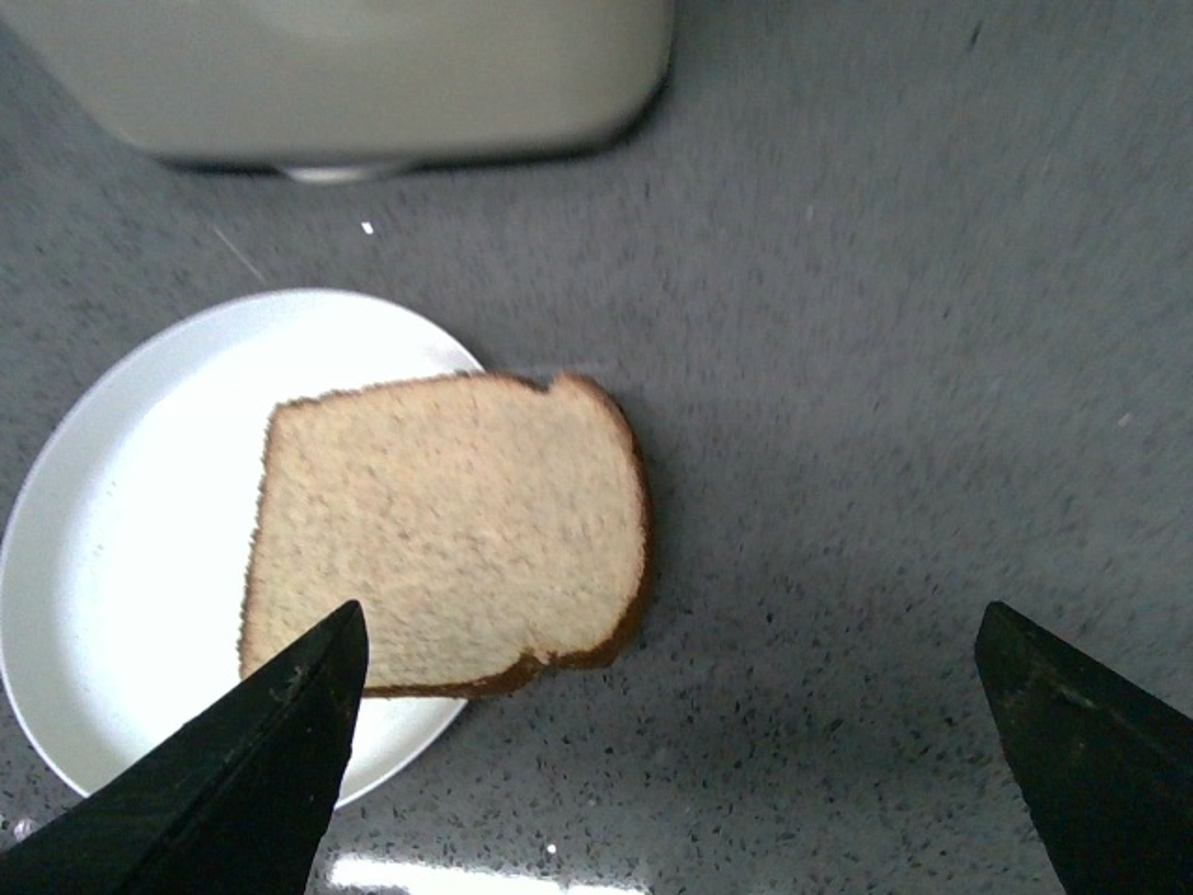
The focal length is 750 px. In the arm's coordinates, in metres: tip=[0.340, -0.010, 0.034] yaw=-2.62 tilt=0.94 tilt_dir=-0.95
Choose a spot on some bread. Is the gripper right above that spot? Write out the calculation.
Bread: pixel (474, 504)
Where the gripper would land: (680, 712)
Gap right in the image ≈ -0.061 m
Gap up in the image ≈ 0.058 m
Image right, in the arm's axes = (cos(yaw), sin(yaw)) = (cos(-2.62), sin(-2.62)) = (-0.867, -0.498)
Image up, in the arm's axes = (-sin(yaw), cos(yaw)) = (0.498, -0.867)
Move = gap right × image right + gap up × image up = -0.061 × (-0.867, -0.498) + 0.058 × (0.498, -0.867) = (0.082, -0.020) m
Goal = tip + move = (0.340, -0.010) + (0.082, -0.020) = (0.422, -0.030) m
Length of the move = √(0.082² + (-0.020)²) = 0.084 m
Lined up (within 0.02 m)? 0.084 ≥ 0.02, so no
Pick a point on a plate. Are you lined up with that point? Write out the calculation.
Plate: pixel (135, 513)
Where the gripper would land: (680, 712)
Gap right in the image ≈ -0.197 m
Gap up in the image ≈ 0.067 m
Image right, in the arm's axes = (cos(yaw), sin(yaw)) = (cos(-2.62), sin(-2.62)) = (-0.867, -0.498)
Image up, in the arm's axes = (-sin(yaw), cos(yaw)) = (0.498, -0.867)
Move = gap right × image right + gap up × image up = -0.197 × (-0.867, -0.498) + 0.067 × (0.498, -0.867) = (0.204, 0.040) m
Goal = tip + move = (0.340, -0.010) + (0.204, 0.040) = (0.544, 0.030) m
Length of the move = √(0.204² + 0.040²) = 0.208 m
Lined up (within 0.02 m)? 0.208 ≥ 0.02, so no
